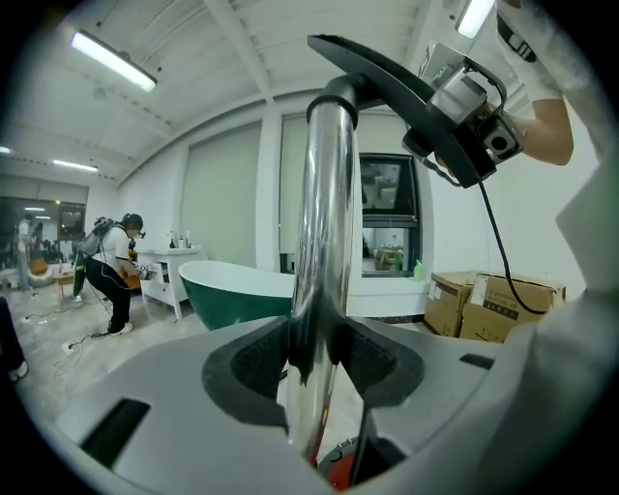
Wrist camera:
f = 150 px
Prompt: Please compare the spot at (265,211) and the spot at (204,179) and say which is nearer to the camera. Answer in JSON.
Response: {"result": "spot at (265,211)"}

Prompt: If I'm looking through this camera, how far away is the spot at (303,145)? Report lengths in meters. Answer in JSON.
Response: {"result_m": 1.59}

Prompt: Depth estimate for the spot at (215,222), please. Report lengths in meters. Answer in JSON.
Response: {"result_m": 1.78}

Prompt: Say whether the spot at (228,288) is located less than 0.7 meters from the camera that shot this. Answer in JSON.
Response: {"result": false}

